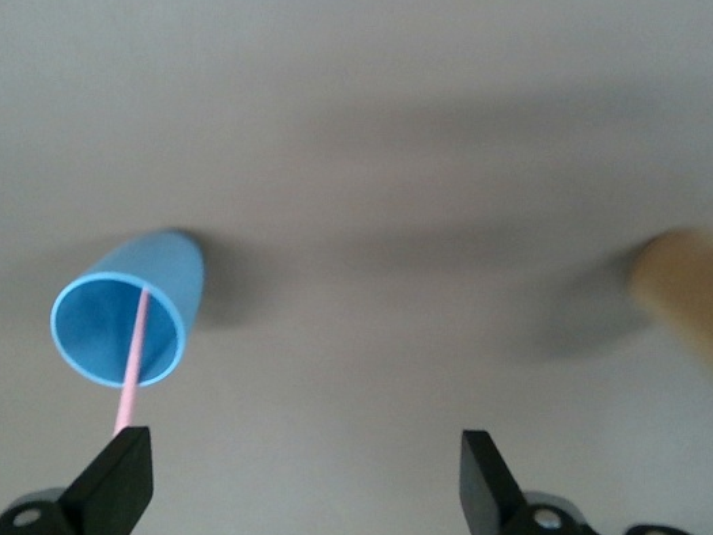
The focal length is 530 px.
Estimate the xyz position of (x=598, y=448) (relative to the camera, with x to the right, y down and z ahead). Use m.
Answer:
(0.225, 0.169, 0.496)

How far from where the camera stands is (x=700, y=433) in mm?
493

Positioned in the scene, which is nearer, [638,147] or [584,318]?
[638,147]

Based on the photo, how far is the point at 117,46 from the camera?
13.17 inches

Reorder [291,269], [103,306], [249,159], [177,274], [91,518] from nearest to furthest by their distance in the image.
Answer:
[91,518] < [177,274] < [103,306] < [249,159] < [291,269]

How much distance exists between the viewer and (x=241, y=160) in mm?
370

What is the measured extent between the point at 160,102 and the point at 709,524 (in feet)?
2.125

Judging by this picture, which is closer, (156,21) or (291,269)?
(156,21)

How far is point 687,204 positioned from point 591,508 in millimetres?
317

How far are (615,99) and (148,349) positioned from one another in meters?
0.360

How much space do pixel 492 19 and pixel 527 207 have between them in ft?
0.442

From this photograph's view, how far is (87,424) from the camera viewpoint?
464 mm

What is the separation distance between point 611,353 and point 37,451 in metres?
0.517

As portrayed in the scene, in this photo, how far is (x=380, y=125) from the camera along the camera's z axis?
0.363 metres

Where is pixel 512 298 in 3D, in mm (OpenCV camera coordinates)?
(125, 24, 425)

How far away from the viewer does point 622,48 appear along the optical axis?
1.141 feet

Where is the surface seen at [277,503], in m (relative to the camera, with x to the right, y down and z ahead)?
(-0.076, 0.227, 0.510)

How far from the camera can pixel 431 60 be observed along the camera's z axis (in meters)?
0.347

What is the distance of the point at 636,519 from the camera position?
53.9cm

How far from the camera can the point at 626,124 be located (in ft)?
1.213

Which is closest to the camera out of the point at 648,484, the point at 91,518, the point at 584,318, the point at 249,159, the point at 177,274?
the point at 91,518

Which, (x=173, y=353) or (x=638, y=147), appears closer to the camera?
(x=173, y=353)

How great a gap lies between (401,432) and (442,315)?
12.4cm
